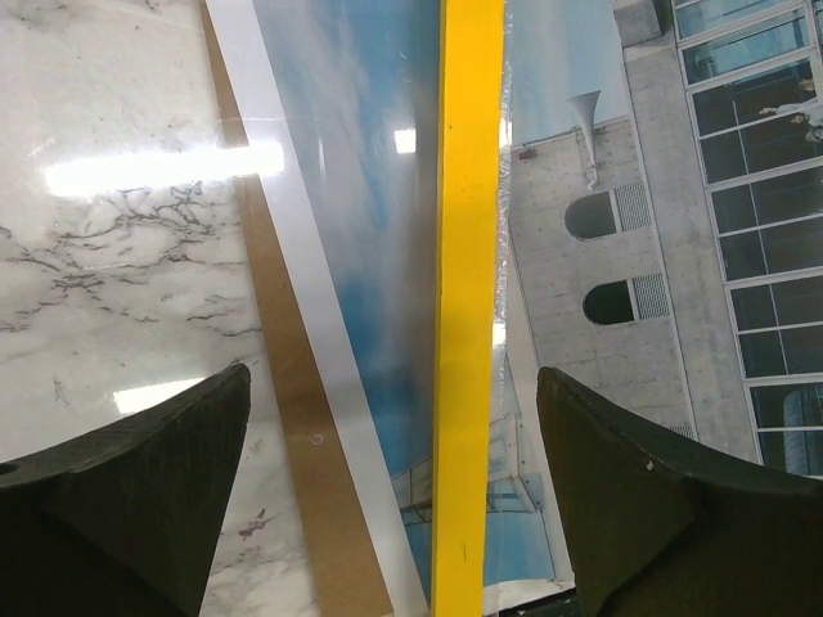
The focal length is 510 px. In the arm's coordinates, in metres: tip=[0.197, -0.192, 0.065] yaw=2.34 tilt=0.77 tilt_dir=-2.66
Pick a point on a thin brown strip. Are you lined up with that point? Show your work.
Thin brown strip: at (350, 585)
Where the gripper would land if it went straight down: (363, 343)
Error right in the picture ≈ -0.007 m
Error up in the picture ≈ -0.108 m
Picture right, in the arm's axes = (cos(yaw), sin(yaw)) = (cos(2.34), sin(2.34)) = (-0.696, 0.718)
Picture up, in the arm's axes = (-sin(yaw), cos(yaw)) = (-0.718, -0.696)
Move = error right × picture right + error up × picture up = -0.007 × (-0.696, 0.718) + (-0.108) × (-0.718, -0.696) = (0.082, 0.070) m
Target = tip + move = (0.197, -0.192) + (0.082, 0.070) = (0.279, -0.122) m
Distance to move = √(0.082² + 0.070²) = 0.108 m
Lined up (within 0.02 m)? 0.108 ≥ 0.02, so no
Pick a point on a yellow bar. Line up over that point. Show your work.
Yellow bar: at (472, 25)
Where the gripper would land if it went straight down: (363, 343)
Error right in the picture ≈ 0.034 m
Error up in the picture ≈ 0.112 m
Picture right, in the arm's axes = (cos(yaw), sin(yaw)) = (cos(2.34), sin(2.34)) = (-0.696, 0.718)
Picture up, in the arm's axes = (-sin(yaw), cos(yaw)) = (-0.718, -0.696)
Move = error right × picture right + error up × picture up = 0.034 × (-0.696, 0.718) + 0.112 × (-0.718, -0.696) = (-0.104, -0.054) m
Target = tip + move = (0.197, -0.192) + (-0.104, -0.054) = (0.093, -0.246) m
Distance to move = √((-0.104)² + (-0.054)²) = 0.117 m
Lined up before the move (within 0.02 m)? 0.117 ≥ 0.02, so no
